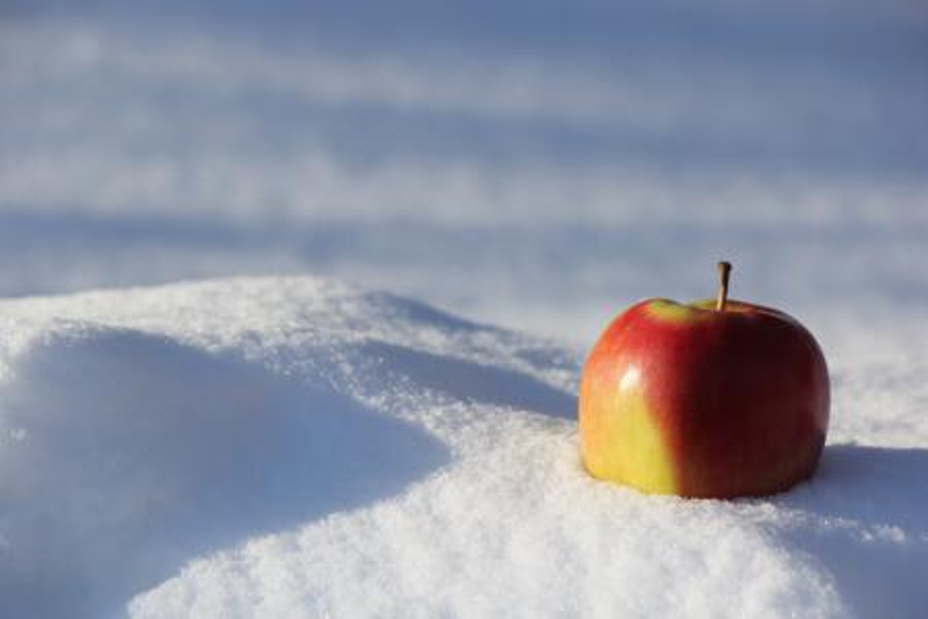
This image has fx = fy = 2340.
[INFO] lens-to-point (613, 360) distance (inches): 28
[INFO] lens-to-apple located at (704, 399) distance (inches): 28
[INFO] lens-to-point (21, 364) distance (inches): 29
[INFO] lens-to-point (401, 520) distance (inches): 28
[INFO] lens-to-point (248, 525) distance (inches): 28
[INFO] the apple located at (704, 399) to point (248, 525) straight line (inches): 6
